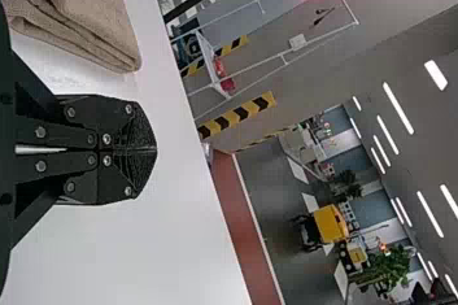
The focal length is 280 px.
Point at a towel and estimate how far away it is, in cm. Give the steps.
Pixel: (79, 22)
Endpoints: (21, 33), (132, 33)
Apparent size = 132 − 21 = 111 px
True size ≈ 15.3 cm
Distance from the camera = focal length × true size / apparent size = 280 × 15.3 / 111 = 38.6 cm
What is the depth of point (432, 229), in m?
7.999
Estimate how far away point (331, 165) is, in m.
14.512
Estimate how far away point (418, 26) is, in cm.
203.1
